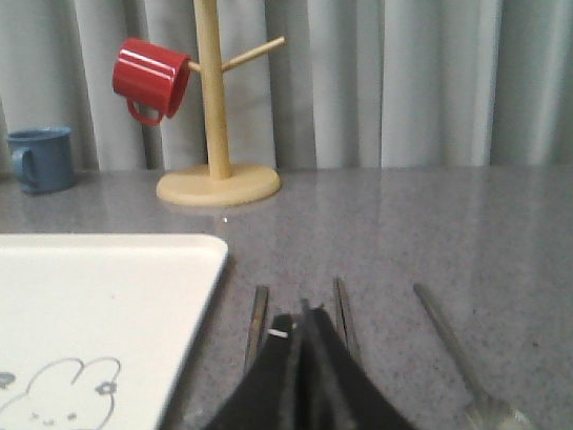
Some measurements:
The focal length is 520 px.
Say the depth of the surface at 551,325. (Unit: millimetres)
330 millimetres
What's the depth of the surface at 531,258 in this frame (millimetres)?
422 millimetres
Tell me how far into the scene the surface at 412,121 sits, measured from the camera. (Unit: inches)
26.5 inches
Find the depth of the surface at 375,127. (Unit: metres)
0.692 metres
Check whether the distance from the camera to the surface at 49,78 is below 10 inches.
No
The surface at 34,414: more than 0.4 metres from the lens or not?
No
